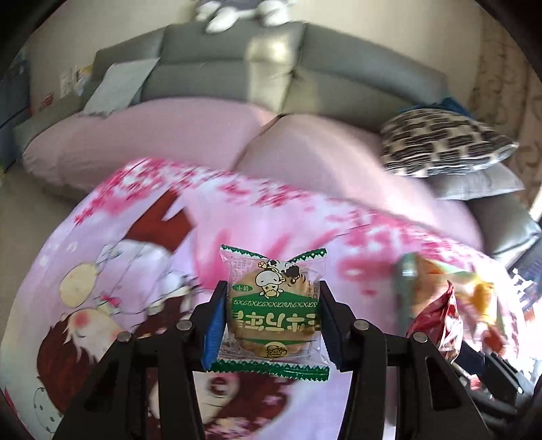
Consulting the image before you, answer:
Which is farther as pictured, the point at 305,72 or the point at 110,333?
the point at 305,72

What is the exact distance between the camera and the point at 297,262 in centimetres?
11.8

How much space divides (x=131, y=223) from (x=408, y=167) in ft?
1.889

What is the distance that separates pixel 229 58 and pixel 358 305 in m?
1.035

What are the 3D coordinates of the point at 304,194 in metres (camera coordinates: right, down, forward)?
(0.056, -0.064, 0.334)

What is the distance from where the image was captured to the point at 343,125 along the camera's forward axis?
67.2 centimetres

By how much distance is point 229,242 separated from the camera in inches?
9.55

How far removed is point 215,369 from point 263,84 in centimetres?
92.5

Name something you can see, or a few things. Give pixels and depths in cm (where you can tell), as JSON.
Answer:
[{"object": "green-and-clear biscuit packet", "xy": [272, 311]}, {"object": "red bag", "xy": [437, 318]}, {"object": "pink cartoon tablecloth", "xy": [101, 270], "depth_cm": 17.6}]

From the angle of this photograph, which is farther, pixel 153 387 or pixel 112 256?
pixel 112 256

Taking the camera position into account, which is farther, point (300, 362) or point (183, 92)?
point (183, 92)

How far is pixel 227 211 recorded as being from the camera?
0.277 m

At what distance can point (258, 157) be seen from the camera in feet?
1.417

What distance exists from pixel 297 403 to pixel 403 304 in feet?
0.553

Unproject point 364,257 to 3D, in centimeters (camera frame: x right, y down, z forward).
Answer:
(13.0, 3.4, 26.4)

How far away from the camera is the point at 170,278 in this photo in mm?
198

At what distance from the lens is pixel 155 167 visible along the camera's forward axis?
1.080 ft

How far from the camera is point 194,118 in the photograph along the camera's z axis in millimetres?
541
